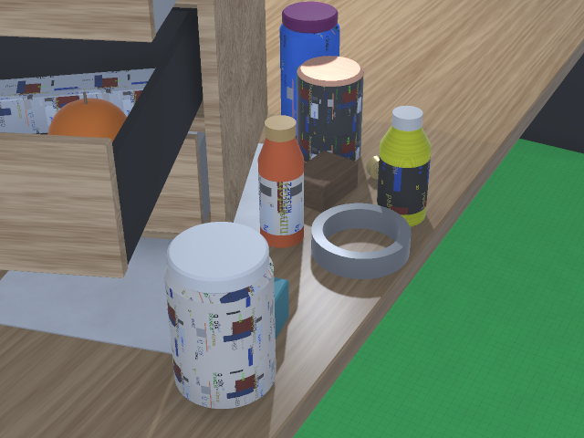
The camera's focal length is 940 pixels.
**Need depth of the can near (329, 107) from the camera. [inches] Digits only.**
40.5

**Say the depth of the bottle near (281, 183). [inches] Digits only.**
35.6

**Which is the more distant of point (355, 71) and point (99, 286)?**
point (355, 71)

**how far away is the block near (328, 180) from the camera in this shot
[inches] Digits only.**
39.1

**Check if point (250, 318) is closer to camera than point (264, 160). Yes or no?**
Yes

